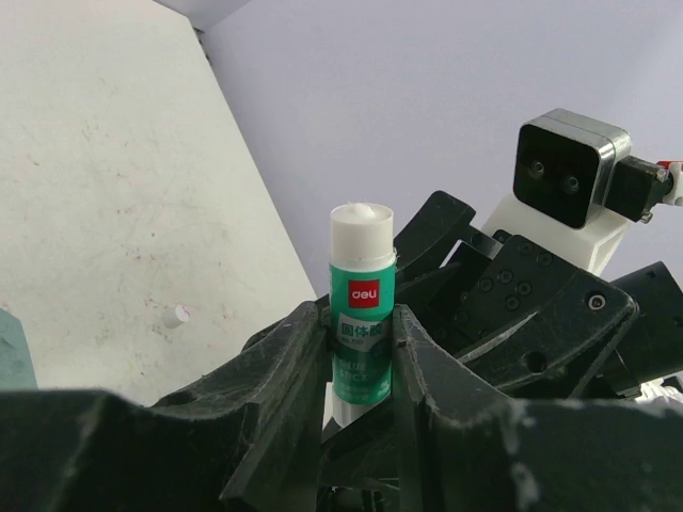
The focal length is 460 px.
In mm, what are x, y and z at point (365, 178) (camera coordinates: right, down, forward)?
(45, -140, 838)

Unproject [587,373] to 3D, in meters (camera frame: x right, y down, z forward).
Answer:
(0.091, 0.044, 0.164)

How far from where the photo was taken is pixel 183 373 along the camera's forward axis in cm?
49.5

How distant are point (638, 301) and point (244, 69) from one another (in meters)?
0.808

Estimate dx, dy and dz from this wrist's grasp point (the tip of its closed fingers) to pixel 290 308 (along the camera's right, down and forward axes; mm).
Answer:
(-84, 65, 592)

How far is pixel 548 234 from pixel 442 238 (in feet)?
0.163

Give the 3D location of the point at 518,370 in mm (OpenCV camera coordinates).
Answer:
(62, 40, 157)

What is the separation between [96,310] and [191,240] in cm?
17.6

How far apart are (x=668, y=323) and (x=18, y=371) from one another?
1.347ft

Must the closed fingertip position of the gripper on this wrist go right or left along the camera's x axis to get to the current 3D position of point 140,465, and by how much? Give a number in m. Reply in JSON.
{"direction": "left", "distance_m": 0.023}

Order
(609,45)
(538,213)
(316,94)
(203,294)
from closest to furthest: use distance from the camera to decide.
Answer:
(538,213) < (203,294) < (609,45) < (316,94)

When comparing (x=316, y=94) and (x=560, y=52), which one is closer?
(x=560, y=52)

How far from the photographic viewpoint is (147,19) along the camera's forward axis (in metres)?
0.702

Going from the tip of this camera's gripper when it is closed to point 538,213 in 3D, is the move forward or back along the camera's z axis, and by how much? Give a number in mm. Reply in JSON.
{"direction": "forward", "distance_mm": 62}

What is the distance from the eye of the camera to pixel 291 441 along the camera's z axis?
95 mm

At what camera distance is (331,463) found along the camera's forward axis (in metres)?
0.136

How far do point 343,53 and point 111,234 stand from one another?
1.710 ft

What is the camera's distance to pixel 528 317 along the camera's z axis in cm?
16.9

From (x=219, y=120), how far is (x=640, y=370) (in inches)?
27.96

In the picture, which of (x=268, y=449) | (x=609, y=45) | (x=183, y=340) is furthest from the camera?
(x=609, y=45)

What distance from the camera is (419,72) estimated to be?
0.780 m

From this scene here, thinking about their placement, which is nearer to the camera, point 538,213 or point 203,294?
point 538,213

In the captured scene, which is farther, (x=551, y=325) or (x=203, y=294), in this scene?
(x=203, y=294)

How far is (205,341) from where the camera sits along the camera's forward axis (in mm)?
544

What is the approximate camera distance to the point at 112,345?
434 mm

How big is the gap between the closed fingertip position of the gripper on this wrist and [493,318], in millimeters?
77

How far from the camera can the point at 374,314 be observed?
0.132 metres
